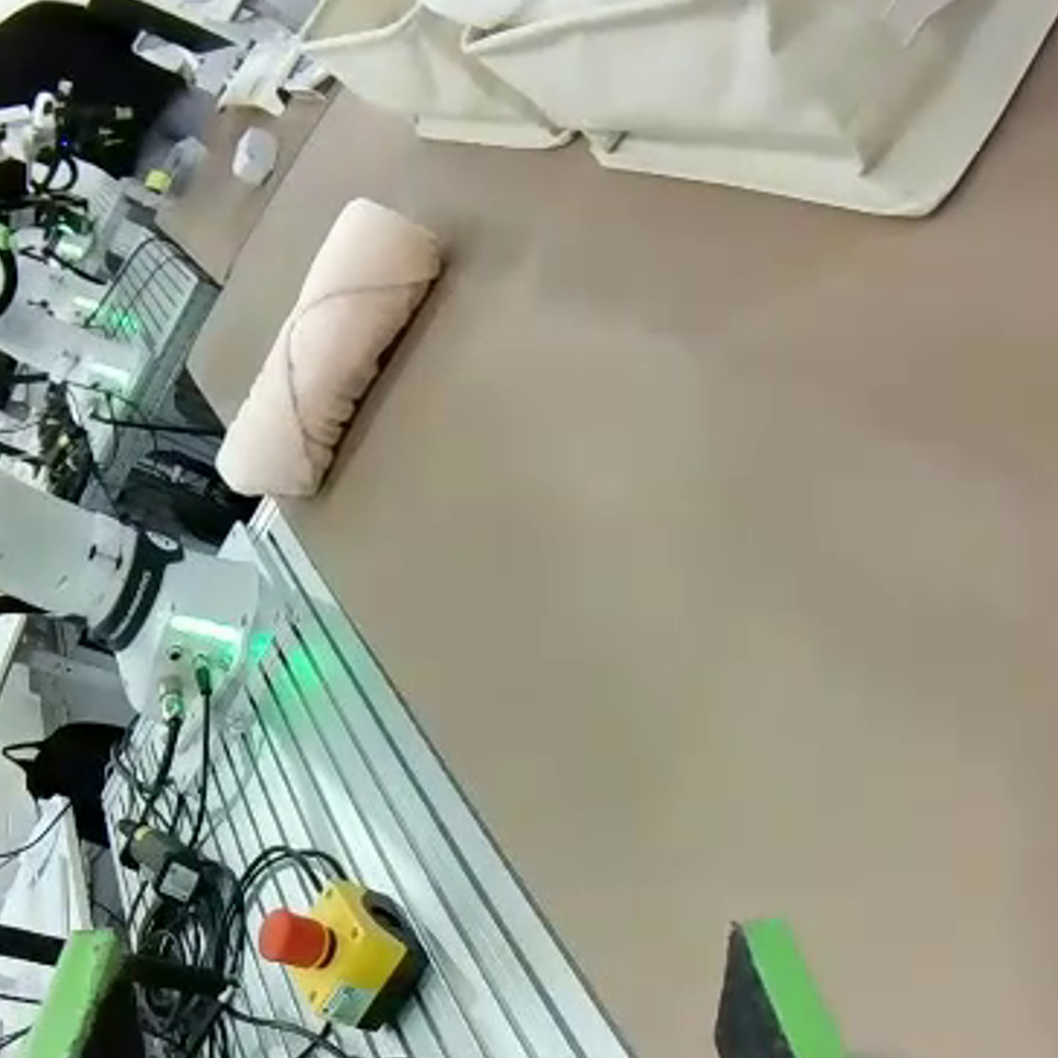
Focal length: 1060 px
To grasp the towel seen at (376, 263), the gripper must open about 7cm.
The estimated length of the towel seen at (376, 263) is 21cm.
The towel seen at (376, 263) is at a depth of 66cm.
